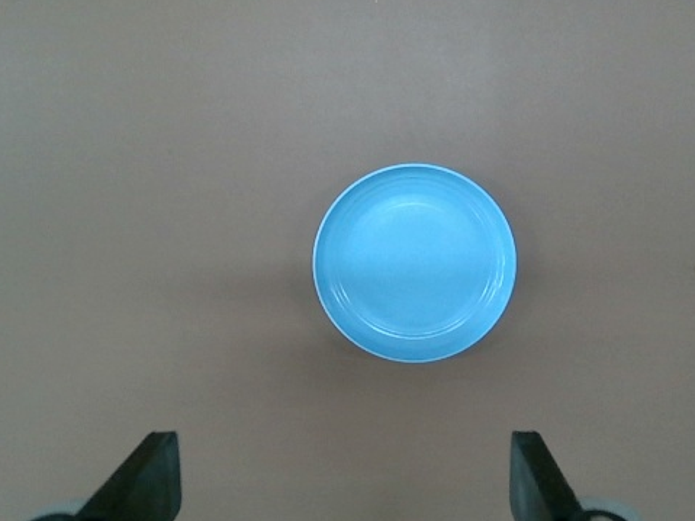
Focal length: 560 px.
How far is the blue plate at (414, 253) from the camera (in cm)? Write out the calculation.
True span: about 19.6 cm
Edges: (314, 263), (515, 263)
Apparent span = 515 - 314 = 201 px
Distance = focal length * true span / apparent span = 560 * 19.6 / 201 = 54.6 cm
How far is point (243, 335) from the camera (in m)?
0.59
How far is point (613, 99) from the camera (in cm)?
54.7
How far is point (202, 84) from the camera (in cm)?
55.3
